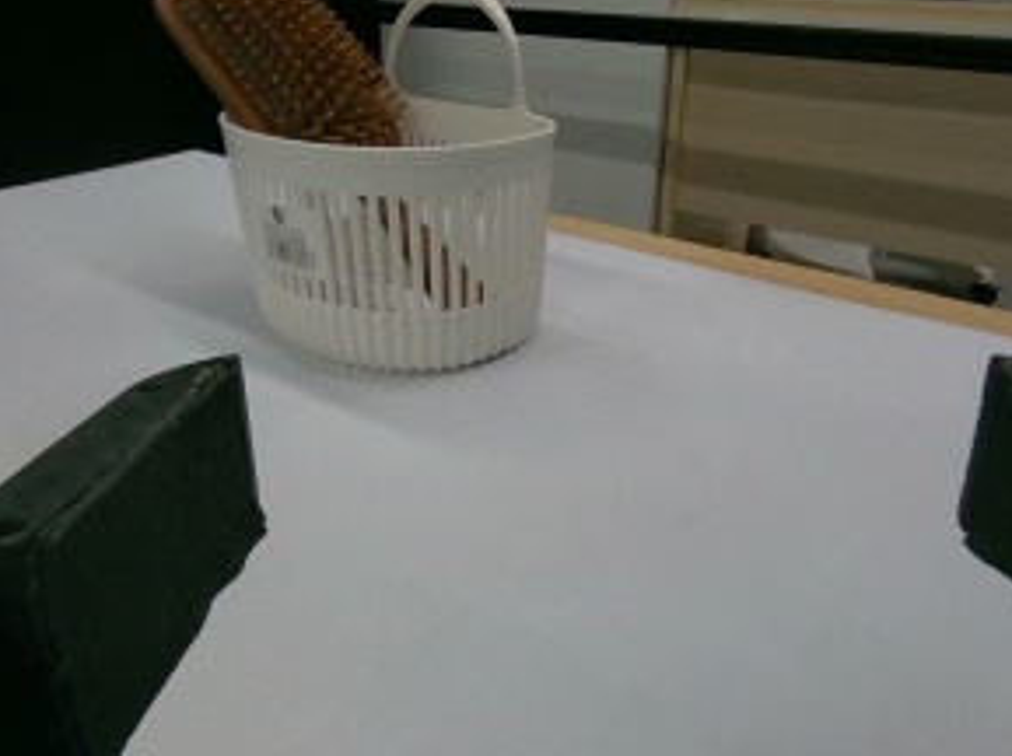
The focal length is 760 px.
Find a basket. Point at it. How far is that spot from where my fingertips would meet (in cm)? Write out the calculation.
Where the fingertips would meet: pixel (597, 379), depth ≈ 11.2 cm
Basket: pixel (393, 229), depth ≈ 30.3 cm
Forward = object depth − fingertip depth = 30.3 − 11.2 = 19.1 cm
Right of the fingertips ≈ -6.6 cm
Down from the fingertips ≈ -4.9 cm
Straight-line distance = √(forward² + right² + down²) = √(19.1² + (-6.6)² + (-4.9)²) = 20.8 cm
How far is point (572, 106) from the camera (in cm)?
159.9
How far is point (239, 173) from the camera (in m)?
0.33
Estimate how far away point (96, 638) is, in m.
0.06
